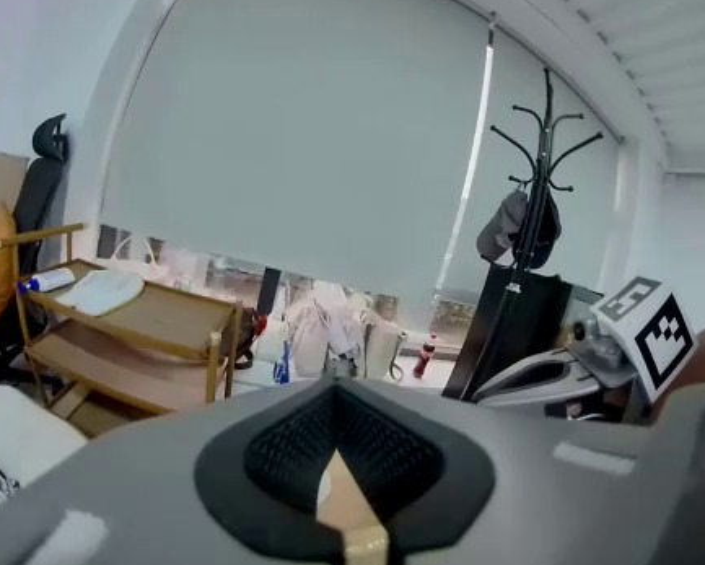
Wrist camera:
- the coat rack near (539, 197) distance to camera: 68.8 cm
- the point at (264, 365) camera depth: 97.7 cm
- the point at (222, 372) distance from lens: 73.5 cm
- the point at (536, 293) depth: 78.7 cm
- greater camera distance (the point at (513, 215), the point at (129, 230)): the point at (129, 230)
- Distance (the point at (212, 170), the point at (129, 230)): 50.1 cm
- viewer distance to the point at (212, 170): 90.8 cm
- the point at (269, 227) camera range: 102.7 cm
